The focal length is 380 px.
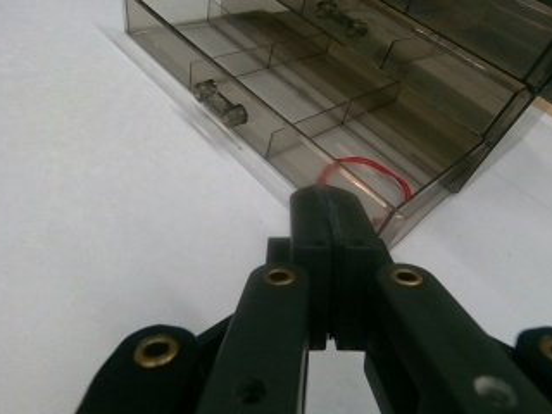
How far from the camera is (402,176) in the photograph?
8.68 inches

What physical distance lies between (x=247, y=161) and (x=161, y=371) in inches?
6.03

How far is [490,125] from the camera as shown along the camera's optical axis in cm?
19.0

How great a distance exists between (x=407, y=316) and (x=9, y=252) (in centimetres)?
14.1

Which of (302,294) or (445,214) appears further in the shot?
(445,214)

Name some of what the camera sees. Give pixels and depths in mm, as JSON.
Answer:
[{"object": "small knob-like handle", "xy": [221, 102], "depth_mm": 201}]

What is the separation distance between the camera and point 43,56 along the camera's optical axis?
22.1 centimetres

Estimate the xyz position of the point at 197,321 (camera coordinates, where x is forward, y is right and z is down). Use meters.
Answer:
(0.136, -0.028, 0.041)

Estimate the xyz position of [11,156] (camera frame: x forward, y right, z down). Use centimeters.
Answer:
(16.7, -11.5, -2.2)

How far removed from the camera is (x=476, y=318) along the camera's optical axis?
0.164 meters

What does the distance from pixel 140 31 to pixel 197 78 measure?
0.208 ft

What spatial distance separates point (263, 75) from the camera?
26.3cm

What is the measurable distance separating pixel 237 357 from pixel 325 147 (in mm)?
183

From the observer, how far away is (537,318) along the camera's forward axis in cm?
17.2

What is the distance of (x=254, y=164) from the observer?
199 millimetres

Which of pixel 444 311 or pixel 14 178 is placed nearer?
pixel 444 311

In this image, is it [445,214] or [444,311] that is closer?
[444,311]

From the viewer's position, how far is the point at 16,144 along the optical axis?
0.566 feet
